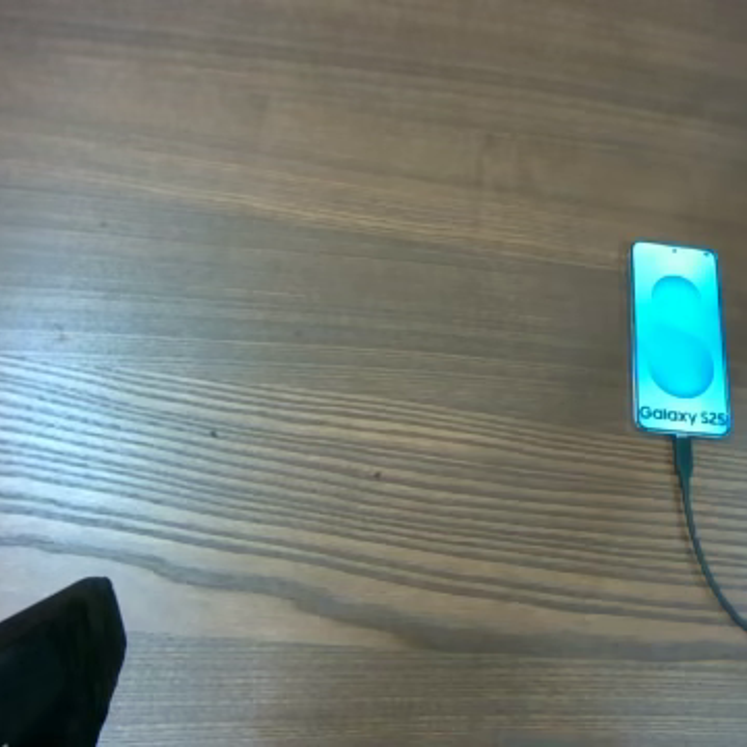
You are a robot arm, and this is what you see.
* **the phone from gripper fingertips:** 16.6 inches
